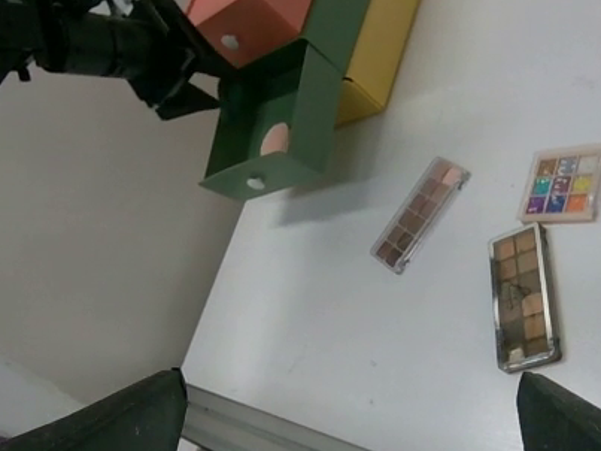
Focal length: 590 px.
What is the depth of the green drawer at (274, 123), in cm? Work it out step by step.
True size ~ 18.1 cm
Opposite edges: (260, 194), (291, 44)
Apparent size = sqrt((291 - 260)**2 + (194 - 44)**2) = 153 px
Distance from the camera = focal length * true size / apparent size = 590 * 18.1 / 153 = 69.8 cm
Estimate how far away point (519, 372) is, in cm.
48.4
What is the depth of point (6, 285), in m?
0.76
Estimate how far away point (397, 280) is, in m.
0.62
